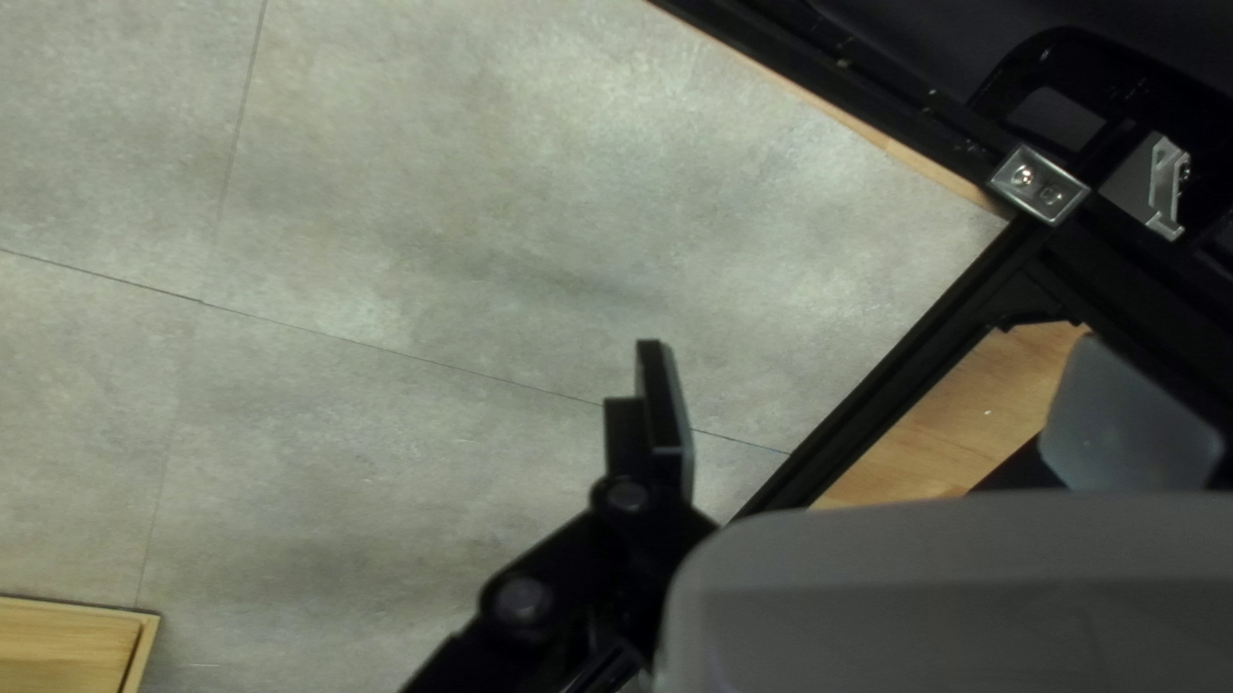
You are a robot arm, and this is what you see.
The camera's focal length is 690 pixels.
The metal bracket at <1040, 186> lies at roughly 29 cm from the camera.
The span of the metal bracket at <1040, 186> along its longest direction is 3 cm.
